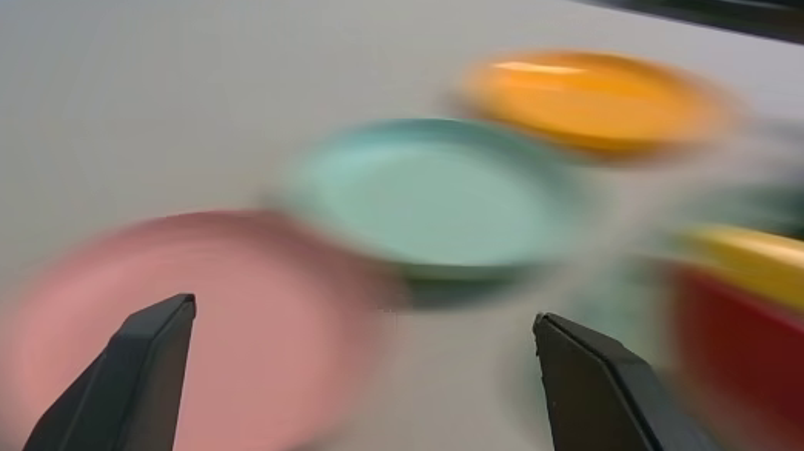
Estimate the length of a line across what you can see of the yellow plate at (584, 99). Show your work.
Physical size ≈ 21.2 cm
Endpoints: (467, 80), (722, 122)
Apparent size = sqrt((722 - 467)^2 + (122 - 80)^2) = 258 px
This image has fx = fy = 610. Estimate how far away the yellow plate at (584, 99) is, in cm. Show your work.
Distance from the camera = focal length * physical size / apparent size = 610 * 21.2 / 258 = 50.1 cm
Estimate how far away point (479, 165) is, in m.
0.445
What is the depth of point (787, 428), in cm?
23.8
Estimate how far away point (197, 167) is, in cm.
46.3
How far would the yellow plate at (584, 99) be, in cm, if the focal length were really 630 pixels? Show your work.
Distance from the camera = focal length * physical size / apparent size = 630 * 21.2 / 258 = 51.8 cm
